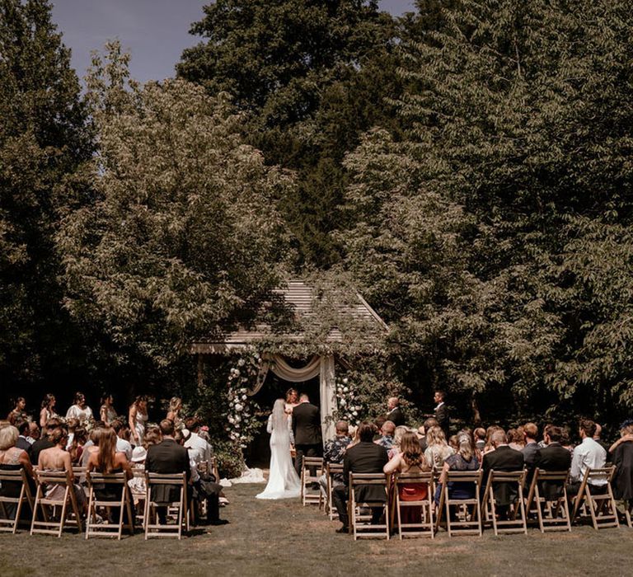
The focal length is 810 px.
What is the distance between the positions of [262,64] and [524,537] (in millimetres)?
31319

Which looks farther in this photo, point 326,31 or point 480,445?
point 326,31

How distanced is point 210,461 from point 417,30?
24.7 metres

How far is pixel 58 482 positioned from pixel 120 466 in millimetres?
865

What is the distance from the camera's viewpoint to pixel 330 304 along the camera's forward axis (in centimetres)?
2134

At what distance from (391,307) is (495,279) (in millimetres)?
3067

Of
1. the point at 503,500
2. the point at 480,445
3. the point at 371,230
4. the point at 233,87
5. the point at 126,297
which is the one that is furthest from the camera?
the point at 233,87

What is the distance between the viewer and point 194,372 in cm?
2098

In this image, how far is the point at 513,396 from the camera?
24172 mm

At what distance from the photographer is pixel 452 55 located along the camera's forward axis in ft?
78.8

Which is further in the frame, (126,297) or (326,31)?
(326,31)

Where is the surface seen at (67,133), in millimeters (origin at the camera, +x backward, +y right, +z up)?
(-25406, -7863, 4873)

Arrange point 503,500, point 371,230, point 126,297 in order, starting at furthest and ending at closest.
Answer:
point 371,230 → point 126,297 → point 503,500

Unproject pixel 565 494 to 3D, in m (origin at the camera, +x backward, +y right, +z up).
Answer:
(-11.41, 3.52, -2.91)

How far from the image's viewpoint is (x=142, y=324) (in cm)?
2125

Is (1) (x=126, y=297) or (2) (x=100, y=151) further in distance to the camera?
(2) (x=100, y=151)

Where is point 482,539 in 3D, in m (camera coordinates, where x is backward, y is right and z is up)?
(-10.80, 2.23, -3.36)

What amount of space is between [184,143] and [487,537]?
13212 millimetres

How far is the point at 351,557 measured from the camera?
984 centimetres

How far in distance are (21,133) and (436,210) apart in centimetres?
1205

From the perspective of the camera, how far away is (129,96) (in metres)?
26.3

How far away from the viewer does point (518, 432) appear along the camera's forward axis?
12234 mm

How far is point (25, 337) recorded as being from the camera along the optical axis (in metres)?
20.8
